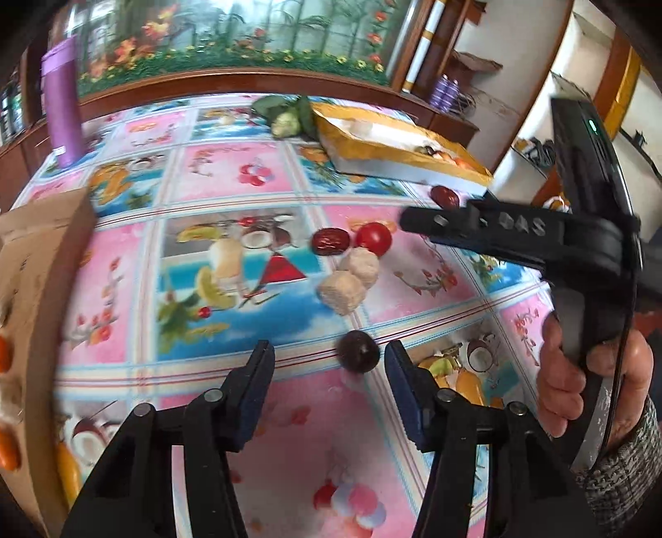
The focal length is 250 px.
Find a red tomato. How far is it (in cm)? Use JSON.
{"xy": [373, 238], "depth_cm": 19.7}
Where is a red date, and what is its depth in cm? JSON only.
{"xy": [330, 241], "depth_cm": 19.3}
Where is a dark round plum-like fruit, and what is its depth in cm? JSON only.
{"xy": [358, 351], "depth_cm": 14.1}
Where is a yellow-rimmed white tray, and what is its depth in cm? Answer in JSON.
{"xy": [397, 159], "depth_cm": 27.9}
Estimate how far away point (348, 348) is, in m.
0.144
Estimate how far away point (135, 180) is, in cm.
20.8
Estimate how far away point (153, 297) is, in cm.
14.5
